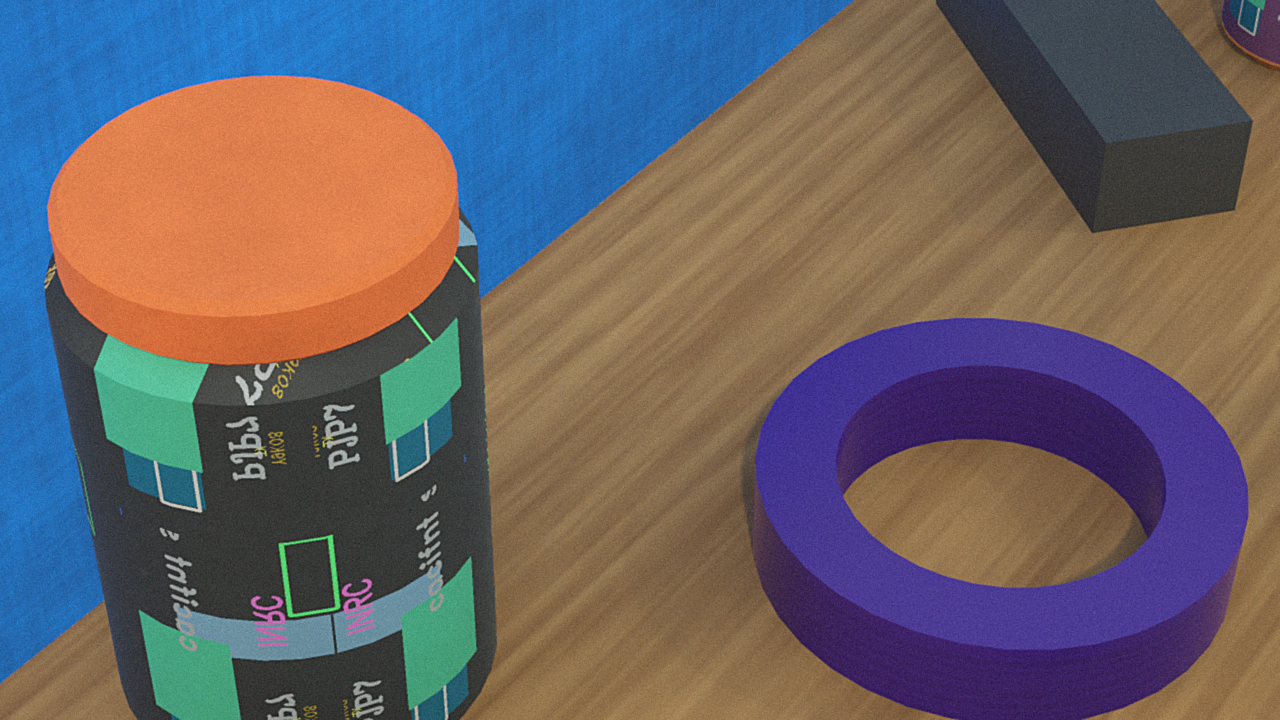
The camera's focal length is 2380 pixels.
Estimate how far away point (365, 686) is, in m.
0.486
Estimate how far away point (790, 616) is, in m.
0.541
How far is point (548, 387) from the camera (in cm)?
60.9
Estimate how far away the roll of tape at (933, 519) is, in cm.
54.0
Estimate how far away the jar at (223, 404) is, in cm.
46.1
